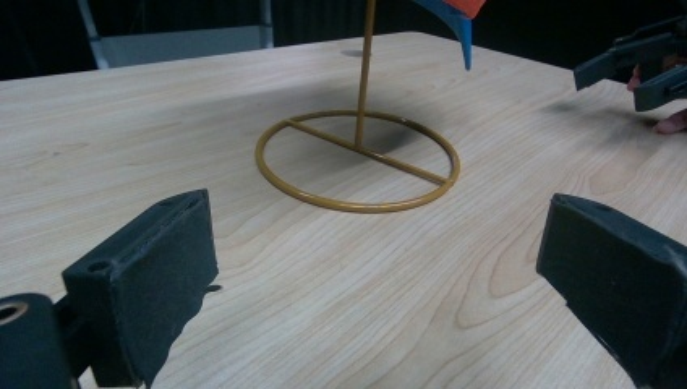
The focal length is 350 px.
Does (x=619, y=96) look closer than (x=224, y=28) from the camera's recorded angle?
Yes

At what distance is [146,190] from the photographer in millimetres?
226

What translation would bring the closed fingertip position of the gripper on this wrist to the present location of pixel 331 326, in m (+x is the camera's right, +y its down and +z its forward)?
(-0.015, 0.050, 0.040)

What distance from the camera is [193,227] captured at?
8.3 centimetres

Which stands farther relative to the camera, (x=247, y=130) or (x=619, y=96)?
(x=619, y=96)

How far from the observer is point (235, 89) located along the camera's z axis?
1.275 feet

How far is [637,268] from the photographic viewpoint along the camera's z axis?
65mm

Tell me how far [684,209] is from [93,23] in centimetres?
171.3

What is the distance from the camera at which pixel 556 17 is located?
1155 mm

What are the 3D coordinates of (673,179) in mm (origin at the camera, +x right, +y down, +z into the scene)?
(267, -13, 283)

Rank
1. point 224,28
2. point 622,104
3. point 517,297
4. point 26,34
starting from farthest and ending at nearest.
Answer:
point 224,28
point 26,34
point 622,104
point 517,297

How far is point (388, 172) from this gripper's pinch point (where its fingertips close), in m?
0.15

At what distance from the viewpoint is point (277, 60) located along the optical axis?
0.50 m

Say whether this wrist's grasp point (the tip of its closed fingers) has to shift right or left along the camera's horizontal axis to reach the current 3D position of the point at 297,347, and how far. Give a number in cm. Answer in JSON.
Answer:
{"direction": "left", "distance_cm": 2.9}

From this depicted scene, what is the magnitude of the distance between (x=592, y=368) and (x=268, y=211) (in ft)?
0.58

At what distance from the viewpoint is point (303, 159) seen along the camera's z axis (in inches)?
10.63

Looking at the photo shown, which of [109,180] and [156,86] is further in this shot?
[156,86]

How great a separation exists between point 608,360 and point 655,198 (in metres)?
0.17

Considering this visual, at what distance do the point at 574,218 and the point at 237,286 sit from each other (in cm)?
14.1

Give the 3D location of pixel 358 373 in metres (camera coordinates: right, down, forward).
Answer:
(0.006, 0.070, 0.137)

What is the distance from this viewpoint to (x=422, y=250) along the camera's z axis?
0.645 feet

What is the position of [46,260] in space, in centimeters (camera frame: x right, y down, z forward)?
(-14.8, 3.2, 17.4)

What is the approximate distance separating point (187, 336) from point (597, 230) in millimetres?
147

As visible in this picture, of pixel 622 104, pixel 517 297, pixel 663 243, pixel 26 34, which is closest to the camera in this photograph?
pixel 663 243

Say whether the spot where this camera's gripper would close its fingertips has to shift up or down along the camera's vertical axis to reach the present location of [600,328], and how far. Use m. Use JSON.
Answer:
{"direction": "down", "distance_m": 0.021}

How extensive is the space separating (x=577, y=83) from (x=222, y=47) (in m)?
1.67

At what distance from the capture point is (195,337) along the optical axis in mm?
145
